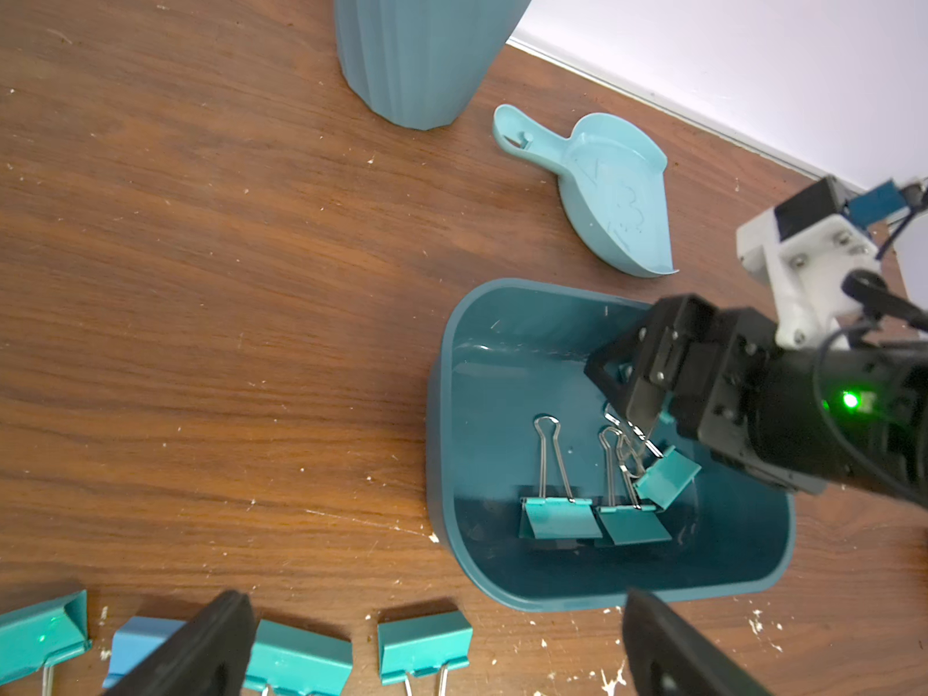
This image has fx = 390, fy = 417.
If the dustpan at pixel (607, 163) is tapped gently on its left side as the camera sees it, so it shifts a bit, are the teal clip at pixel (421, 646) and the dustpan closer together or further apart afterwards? Further apart
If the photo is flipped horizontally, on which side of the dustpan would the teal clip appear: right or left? Right
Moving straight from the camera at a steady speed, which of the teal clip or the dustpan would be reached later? The dustpan
